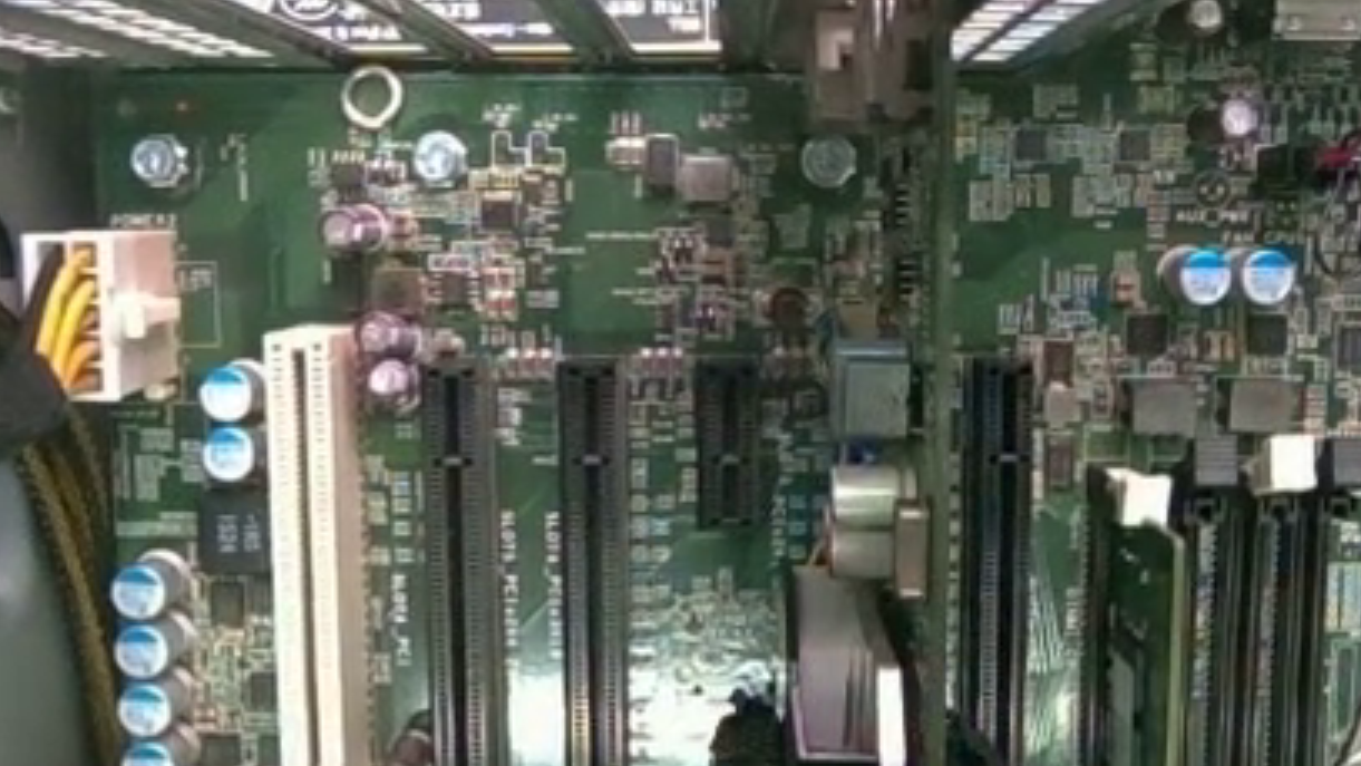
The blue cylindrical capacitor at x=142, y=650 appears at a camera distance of 19.5 cm.
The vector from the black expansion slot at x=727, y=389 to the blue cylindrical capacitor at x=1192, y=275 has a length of 7.1 cm.
